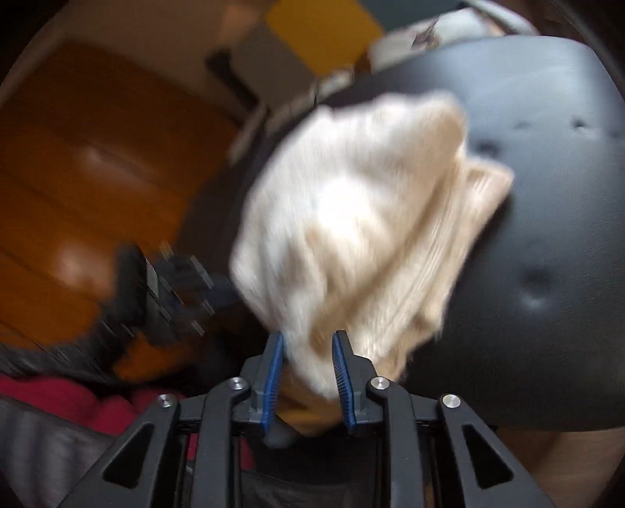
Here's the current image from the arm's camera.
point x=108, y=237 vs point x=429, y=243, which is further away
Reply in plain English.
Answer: Between point x=429, y=243 and point x=108, y=237, the one that lies farther from the camera is point x=108, y=237.
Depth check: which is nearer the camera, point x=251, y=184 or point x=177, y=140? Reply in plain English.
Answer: Out of point x=251, y=184 and point x=177, y=140, closest to the camera is point x=251, y=184.
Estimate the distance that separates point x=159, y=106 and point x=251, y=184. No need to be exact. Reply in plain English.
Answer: The distance of point x=159, y=106 from point x=251, y=184 is about 1.46 meters.
